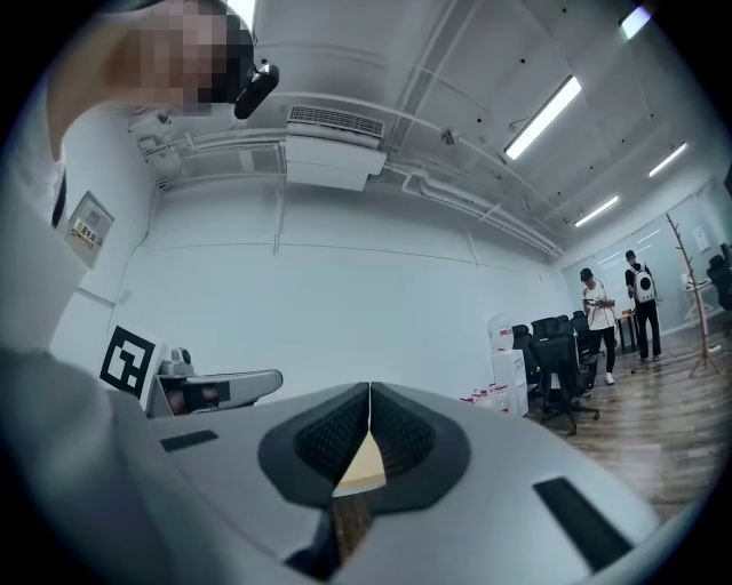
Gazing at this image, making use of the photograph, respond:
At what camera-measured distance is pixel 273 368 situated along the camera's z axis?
1.19 metres

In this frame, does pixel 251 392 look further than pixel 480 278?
No

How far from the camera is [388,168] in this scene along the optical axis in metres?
1.56

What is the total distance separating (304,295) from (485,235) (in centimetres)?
307.4

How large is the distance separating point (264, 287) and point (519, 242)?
484.8cm

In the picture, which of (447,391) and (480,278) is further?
(480,278)

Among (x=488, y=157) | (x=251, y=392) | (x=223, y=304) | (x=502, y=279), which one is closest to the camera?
(x=251, y=392)

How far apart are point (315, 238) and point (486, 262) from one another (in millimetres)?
2498

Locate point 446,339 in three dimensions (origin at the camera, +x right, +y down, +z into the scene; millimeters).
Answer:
(817, 456, 1727)

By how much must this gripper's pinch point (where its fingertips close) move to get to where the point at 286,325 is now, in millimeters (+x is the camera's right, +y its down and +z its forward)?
(-673, 176, 1222)

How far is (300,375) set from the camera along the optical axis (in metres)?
1.24

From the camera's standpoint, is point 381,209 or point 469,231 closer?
point 381,209

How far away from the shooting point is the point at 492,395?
4.831 feet

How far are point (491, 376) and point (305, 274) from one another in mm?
2391

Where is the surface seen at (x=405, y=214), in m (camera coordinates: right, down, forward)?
(0.478, -1.110, 2.161)

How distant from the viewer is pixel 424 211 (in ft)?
7.59

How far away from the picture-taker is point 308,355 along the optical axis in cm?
130.4

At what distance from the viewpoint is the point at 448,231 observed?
91.68 inches

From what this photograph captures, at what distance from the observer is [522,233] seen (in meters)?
2.41

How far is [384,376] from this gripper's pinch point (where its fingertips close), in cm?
147.2

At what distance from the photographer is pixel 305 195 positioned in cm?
181.1

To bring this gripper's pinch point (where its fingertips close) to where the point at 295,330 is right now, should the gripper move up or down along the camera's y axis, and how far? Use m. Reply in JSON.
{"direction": "down", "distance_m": 0.222}

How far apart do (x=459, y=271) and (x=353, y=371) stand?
178.2cm

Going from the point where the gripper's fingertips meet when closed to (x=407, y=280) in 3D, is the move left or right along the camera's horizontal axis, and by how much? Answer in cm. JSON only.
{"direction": "right", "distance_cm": 41.2}

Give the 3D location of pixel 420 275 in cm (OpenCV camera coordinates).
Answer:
(56.6, -23.7, 188.5)

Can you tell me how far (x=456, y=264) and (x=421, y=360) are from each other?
136.2cm

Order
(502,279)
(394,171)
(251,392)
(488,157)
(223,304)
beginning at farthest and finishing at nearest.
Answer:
(502,279) > (394,171) > (488,157) > (223,304) > (251,392)
